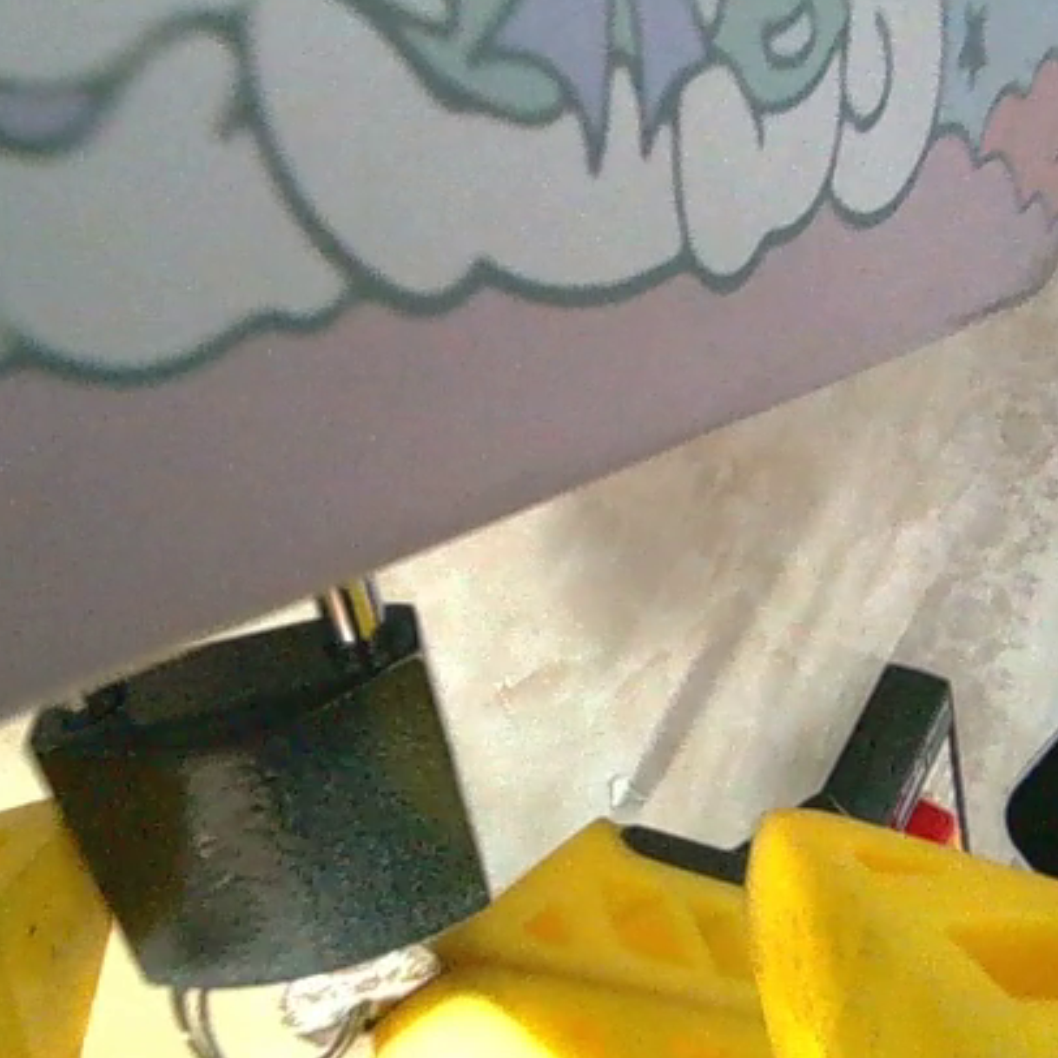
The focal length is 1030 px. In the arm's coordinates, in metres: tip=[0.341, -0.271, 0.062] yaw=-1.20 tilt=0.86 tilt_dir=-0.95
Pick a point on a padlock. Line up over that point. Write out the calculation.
Padlock: at (269, 801)
Spot straight below the gripper: (142, 697)
Gap right in the image: about -0.020 m (measured parallel to the ground, though from here the point appears right of the landing spot)
Gap up in the image: about 0.017 m (measured parallel to the ground, though from here the point appears below the landing spot)
Image right, in the arm's axes = (cos(yaw), sin(yaw)) = (cos(-1.20), sin(-1.20)) = (0.362, -0.932)
Image up, in the arm's axes = (-sin(yaw), cos(yaw)) = (0.932, 0.362)
Move = gap right * image right + gap up * image up = -0.020 * (0.362, -0.932) + 0.017 * (0.932, 0.362) = (0.009, 0.025) m
Target = tip + move = (0.341, -0.271) + (0.009, 0.025) = (0.350, -0.246) m
Length of the move = sqrt(0.009^2 + 0.025^2) = 0.027 m
Already lined up (within 0.02 m)? 0.027 >= 0.02, so no
